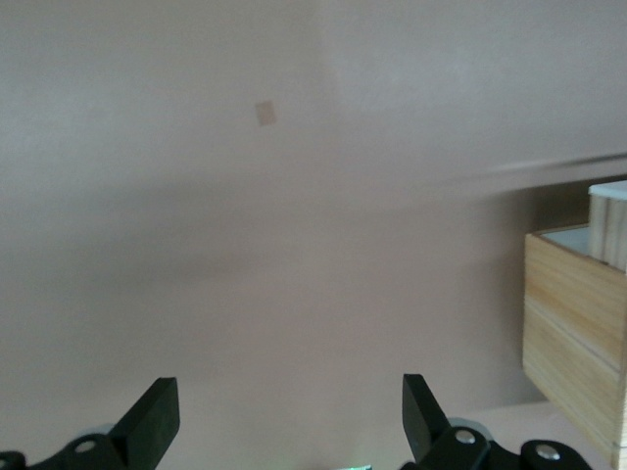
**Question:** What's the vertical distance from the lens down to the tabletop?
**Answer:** 54.3 centimetres

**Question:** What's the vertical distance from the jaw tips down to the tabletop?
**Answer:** 40.5 centimetres

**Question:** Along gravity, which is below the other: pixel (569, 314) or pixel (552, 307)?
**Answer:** pixel (552, 307)

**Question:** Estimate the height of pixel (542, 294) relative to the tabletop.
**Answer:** 4.7 centimetres

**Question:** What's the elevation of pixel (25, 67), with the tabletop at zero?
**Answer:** 0.0 centimetres

